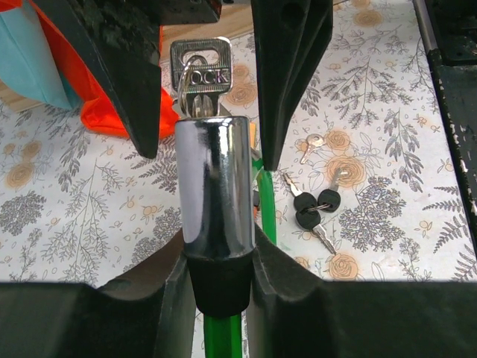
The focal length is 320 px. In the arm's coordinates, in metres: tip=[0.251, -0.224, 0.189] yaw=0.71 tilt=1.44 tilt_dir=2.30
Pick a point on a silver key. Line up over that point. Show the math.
Silver key: pixel (319, 230)
Where the gripper would land: (222, 222)
Offset right in the picture ≈ 0.061 m
Offset up in the picture ≈ 0.065 m (measured parallel to the ground, though from here the point appears below the landing spot)
Picture right, in the arm's axes = (cos(yaw), sin(yaw)) = (cos(0.71), sin(0.71)) = (0.758, 0.652)
Picture up, in the arm's axes = (-sin(yaw), cos(yaw)) = (-0.652, 0.758)
Move = offset right * picture right + offset up * picture up = 0.061 * (0.758, 0.652) + 0.065 * (-0.652, 0.758) = (0.004, 0.089) m
Goal = tip + move = (0.251, -0.224) + (0.004, 0.089) = (0.255, -0.135) m
Distance to move = sqrt(0.004^2 + 0.089^2) = 0.089 m
Lined up to begin with (within 0.02 m)? 0.089 >= 0.02, so no
